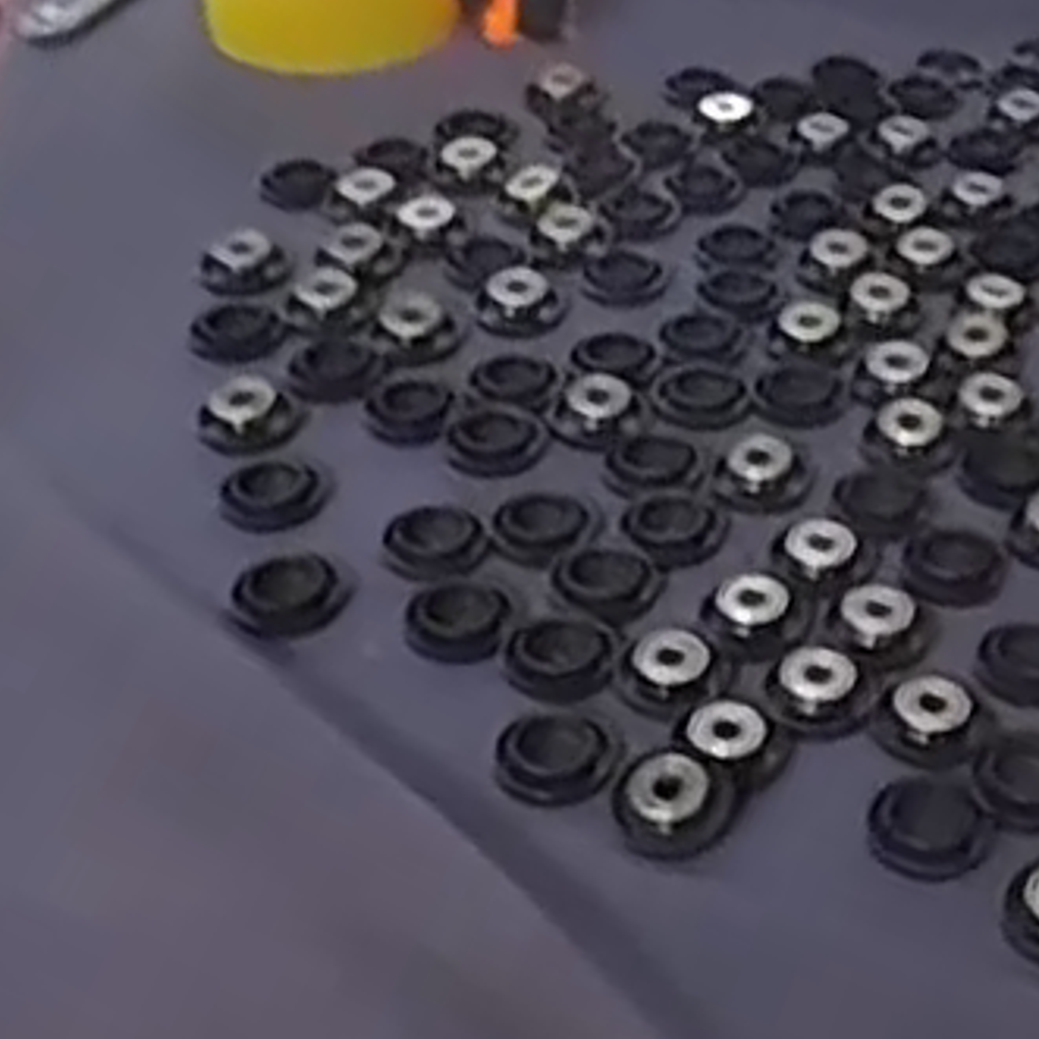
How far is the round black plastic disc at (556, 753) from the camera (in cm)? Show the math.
Opposite edges: (493, 756), (618, 756)
Real span: about 3.5 cm
Span in the image = 618 - 493 = 125 px
Focal length: about 1960 px
Depth = focal length * real span / span in the image = 1960 * 3.5 / 125 = 54.9 cm
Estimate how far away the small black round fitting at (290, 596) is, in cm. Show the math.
Opposite edges: (230, 596), (349, 596)
Real span: about 3.6 cm
Span in the image = 349 - 230 = 119 px
Depth = focal length * real span / span in the image = 1960 * 3.6 / 119 = 59.3 cm
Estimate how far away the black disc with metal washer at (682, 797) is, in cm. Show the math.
Opposite edges: (612, 803), (737, 803)
Real span: about 3.4 cm
Span in the image = 737 - 612 = 125 px
Depth = focal length * real span / span in the image = 1960 * 3.4 / 125 = 53.3 cm
